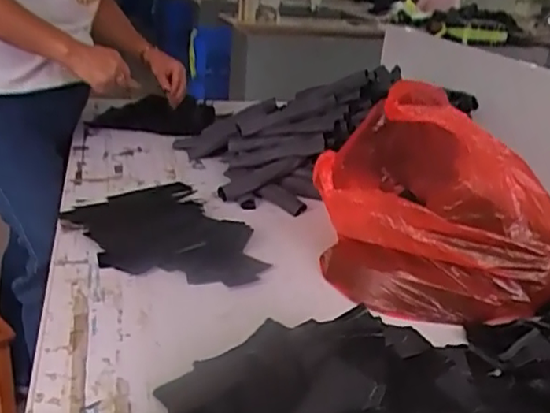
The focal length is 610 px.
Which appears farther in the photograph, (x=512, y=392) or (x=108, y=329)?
(x=108, y=329)

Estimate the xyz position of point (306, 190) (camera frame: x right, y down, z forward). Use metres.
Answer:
(0.059, -0.030, 1.143)

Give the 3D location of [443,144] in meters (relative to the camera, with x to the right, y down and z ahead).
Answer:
(0.294, -0.108, 1.063)

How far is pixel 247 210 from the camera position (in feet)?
3.620

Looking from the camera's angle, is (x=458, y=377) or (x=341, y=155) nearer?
(x=458, y=377)

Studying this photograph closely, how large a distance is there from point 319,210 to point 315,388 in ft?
2.026

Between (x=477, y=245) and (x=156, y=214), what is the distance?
0.524 m

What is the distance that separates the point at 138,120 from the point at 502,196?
3.221 feet

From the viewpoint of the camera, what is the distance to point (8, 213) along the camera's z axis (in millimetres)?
1157

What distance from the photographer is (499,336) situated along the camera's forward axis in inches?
27.46

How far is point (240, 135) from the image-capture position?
120.2cm

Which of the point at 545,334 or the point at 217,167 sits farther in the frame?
the point at 217,167

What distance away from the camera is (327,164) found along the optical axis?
2.805ft

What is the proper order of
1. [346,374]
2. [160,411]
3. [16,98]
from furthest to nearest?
1. [16,98]
2. [160,411]
3. [346,374]

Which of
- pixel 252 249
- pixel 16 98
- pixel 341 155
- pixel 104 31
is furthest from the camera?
pixel 104 31

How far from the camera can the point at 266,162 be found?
115.4 centimetres

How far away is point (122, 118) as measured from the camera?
1.516m

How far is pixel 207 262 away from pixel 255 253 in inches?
3.36

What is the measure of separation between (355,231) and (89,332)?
367mm

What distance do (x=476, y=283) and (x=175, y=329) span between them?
1.218ft

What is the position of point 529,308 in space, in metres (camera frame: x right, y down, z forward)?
(0.314, 0.126, 0.749)

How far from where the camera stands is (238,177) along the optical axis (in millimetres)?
1173

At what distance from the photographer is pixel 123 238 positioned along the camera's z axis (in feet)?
3.089
